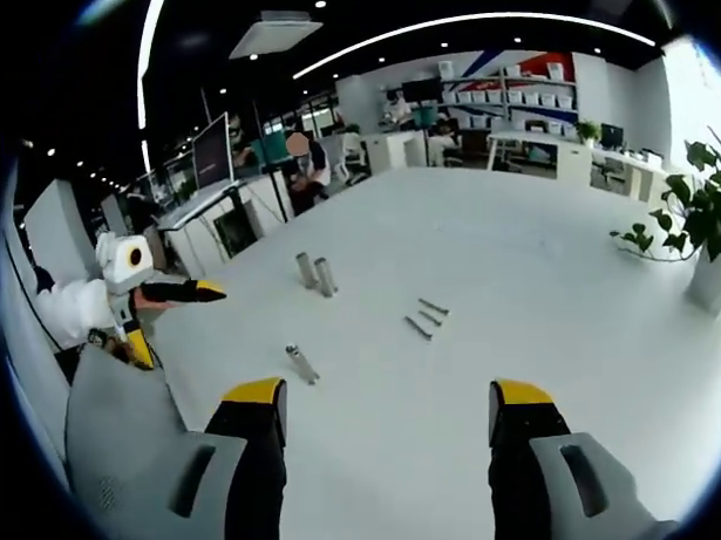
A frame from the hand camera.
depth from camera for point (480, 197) It's 65cm away.
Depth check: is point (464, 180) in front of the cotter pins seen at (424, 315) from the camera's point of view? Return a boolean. False
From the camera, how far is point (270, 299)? Its depth is about 44cm.
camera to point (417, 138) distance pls Estimated at 349cm.
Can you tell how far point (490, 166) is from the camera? 259cm or so.
